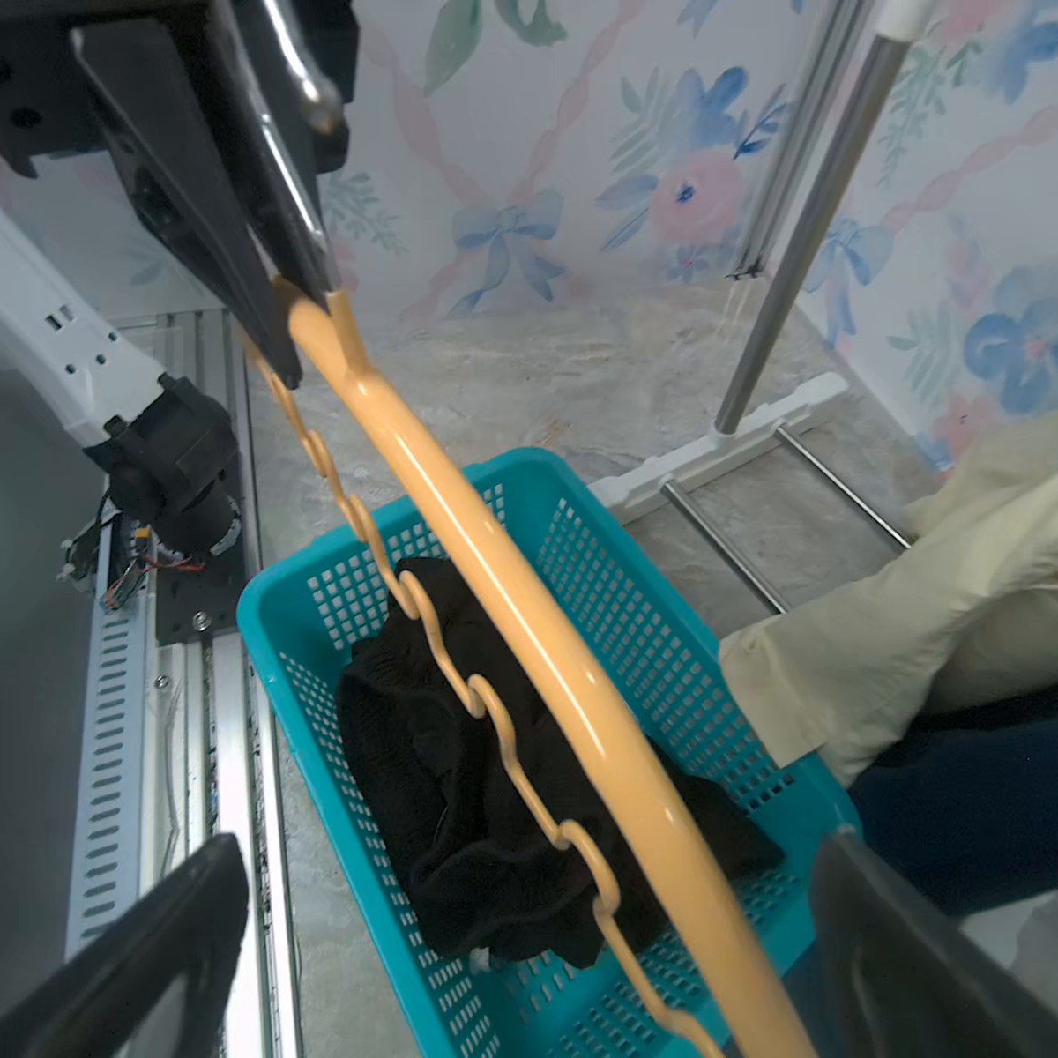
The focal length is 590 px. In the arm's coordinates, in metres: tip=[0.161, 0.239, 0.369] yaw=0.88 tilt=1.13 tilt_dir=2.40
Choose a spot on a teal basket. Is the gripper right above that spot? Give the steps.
Teal basket: at (525, 1008)
Where the gripper would land: (482, 980)
Error right in the picture ≈ 0.028 m
Error up in the picture ≈ -0.010 m
Picture right, in the arm's axes = (cos(yaw), sin(yaw)) = (cos(0.88), sin(0.88)) = (0.637, 0.771)
Picture up, in the arm's axes = (-sin(yaw), cos(yaw)) = (-0.771, 0.637)
Move = error right × picture right + error up × picture up = 0.028 × (0.637, 0.771) + (-0.010) × (-0.771, 0.637) = (0.026, 0.015) m
Target = tip + move = (0.161, 0.239) + (0.026, 0.015) = (0.187, 0.254) m
Length of the move = √(0.026² + 0.015²) = 0.030 m
Lined up (within 0.02 m)? 0.030 ≥ 0.02, so no
